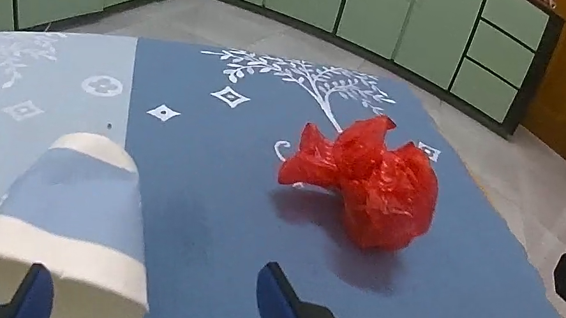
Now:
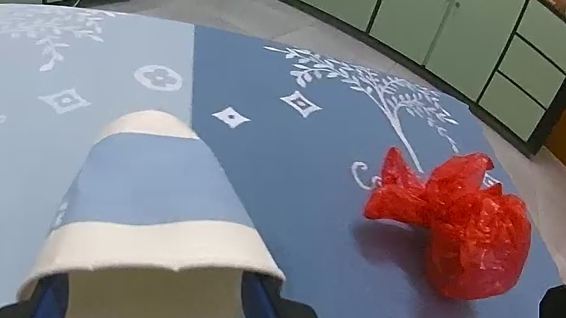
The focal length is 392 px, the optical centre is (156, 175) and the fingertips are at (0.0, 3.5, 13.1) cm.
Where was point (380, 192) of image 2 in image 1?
[290, 159]
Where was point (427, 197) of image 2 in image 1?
[334, 159]
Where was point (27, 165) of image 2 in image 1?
out of view
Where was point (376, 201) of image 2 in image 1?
[286, 167]
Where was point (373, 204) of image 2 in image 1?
[284, 170]
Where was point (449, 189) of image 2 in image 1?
[353, 149]
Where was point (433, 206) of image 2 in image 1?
[340, 167]
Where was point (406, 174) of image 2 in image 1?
[322, 145]
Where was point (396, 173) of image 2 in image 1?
[313, 145]
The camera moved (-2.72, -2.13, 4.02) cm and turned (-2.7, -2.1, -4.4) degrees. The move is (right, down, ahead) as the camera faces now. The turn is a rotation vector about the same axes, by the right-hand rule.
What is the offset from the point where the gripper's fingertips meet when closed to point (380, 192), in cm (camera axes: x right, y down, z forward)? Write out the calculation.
Match in image 1: (290, 159)
Lens distortion: too large to triangulate
Depth by eye ≈ 17.6 cm
Right of the camera ≈ 11.4 cm
Down from the camera ≈ 0.9 cm
Offset = (right, down, depth) − fingertips = (11.4, 0.9, 17.6) − (0.0, 3.5, 13.1) = (11.4, -2.6, 4.5) cm
Between the fingers? no
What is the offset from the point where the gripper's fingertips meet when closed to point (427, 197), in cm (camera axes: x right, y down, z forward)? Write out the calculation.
Match in image 1: (334, 159)
Lens distortion: too large to triangulate
Depth by eye ≈ 16.2 cm
Right of the camera ≈ 13.6 cm
Down from the camera ≈ 1.1 cm
Offset = (right, down, depth) − fingertips = (13.6, 1.1, 16.2) − (0.0, 3.5, 13.1) = (13.6, -2.4, 3.1) cm
Between the fingers? no
